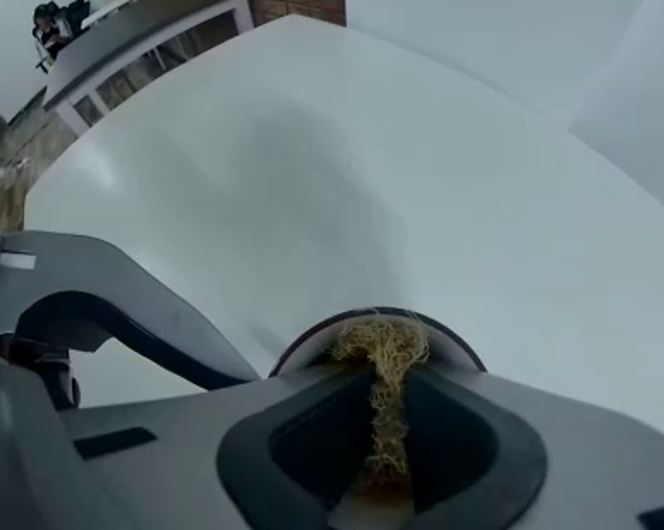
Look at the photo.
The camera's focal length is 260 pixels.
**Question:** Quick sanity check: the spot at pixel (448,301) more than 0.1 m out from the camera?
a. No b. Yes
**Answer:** b

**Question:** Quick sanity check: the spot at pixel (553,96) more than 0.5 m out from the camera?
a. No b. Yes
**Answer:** a

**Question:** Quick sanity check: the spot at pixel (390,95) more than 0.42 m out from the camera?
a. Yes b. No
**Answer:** b

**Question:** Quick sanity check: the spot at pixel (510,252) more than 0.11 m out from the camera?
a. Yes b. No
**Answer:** a

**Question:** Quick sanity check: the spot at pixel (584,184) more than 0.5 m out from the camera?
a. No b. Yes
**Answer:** a

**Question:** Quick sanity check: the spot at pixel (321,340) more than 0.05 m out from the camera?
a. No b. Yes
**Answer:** b

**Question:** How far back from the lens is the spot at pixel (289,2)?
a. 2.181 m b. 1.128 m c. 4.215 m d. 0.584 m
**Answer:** d

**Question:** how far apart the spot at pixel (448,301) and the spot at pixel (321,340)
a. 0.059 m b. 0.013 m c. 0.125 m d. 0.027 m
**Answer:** c

